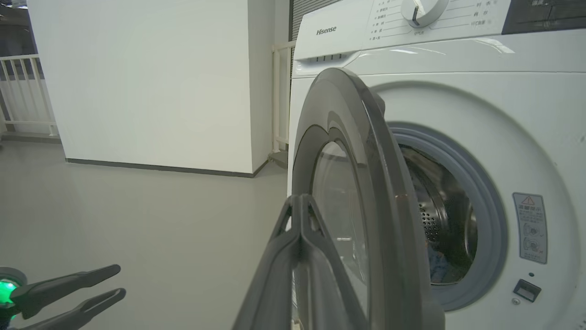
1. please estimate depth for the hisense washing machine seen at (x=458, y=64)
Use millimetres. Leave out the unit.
252
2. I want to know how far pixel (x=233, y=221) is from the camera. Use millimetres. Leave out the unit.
1145
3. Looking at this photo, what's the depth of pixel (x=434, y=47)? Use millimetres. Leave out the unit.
269
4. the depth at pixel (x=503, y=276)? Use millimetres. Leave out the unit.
264
